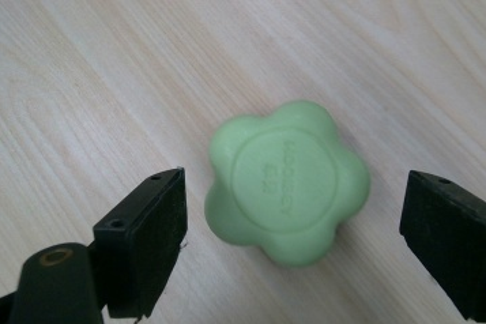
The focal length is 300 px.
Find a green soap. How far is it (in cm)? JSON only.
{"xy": [290, 187], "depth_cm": 10.8}
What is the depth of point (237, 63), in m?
0.150
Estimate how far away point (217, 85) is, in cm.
14.9
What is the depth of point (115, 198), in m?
0.146
